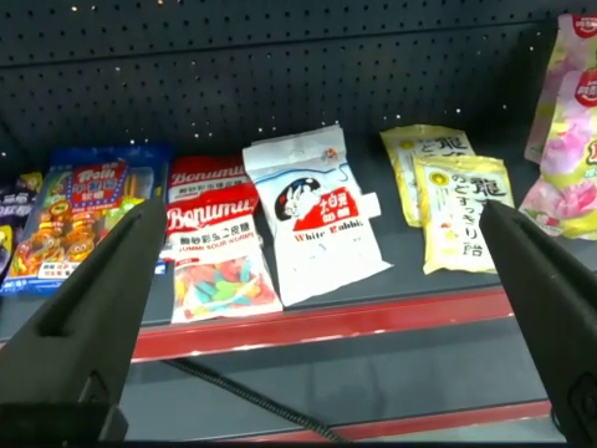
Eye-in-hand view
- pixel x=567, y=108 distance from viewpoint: 44.3 cm
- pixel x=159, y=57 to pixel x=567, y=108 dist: 48.8 cm
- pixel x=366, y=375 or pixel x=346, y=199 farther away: pixel x=366, y=375
